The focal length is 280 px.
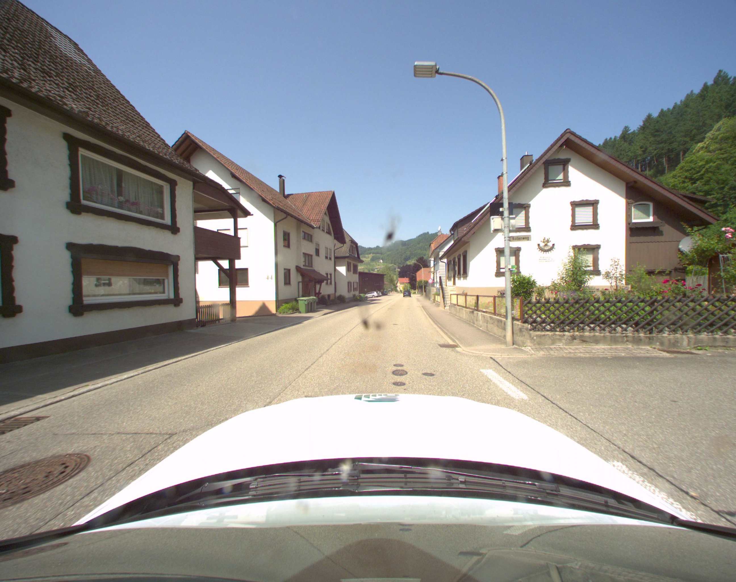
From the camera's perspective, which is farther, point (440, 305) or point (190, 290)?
point (440, 305)

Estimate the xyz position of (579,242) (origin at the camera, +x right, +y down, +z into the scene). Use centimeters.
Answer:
(1158, -260, 1545)

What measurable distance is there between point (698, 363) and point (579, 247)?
501 inches

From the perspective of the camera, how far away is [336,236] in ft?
109

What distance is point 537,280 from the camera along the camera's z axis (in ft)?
52.1

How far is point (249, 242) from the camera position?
19.5 meters

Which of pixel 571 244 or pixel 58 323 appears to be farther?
pixel 571 244

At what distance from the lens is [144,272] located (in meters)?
8.90

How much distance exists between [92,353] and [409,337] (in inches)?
333

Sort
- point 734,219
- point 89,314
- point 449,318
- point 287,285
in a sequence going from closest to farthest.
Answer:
1. point 89,314
2. point 449,318
3. point 287,285
4. point 734,219

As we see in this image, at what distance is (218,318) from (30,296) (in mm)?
6158

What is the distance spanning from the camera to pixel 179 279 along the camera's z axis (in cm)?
1004

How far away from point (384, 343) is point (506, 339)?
3.29m

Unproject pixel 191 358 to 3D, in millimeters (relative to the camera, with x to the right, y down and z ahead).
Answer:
(-4457, 1669, 6763)

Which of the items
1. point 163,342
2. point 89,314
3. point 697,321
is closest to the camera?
point 697,321

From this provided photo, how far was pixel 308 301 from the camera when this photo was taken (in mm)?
19417

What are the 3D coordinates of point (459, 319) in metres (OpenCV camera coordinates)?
(4.25, 1.46, 13.51)

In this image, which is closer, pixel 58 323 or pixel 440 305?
pixel 58 323

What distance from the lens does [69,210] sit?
6.83 m

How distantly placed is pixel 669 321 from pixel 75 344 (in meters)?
13.8

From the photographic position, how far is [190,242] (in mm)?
10511

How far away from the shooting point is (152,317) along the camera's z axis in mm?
8987

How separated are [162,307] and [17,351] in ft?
11.7
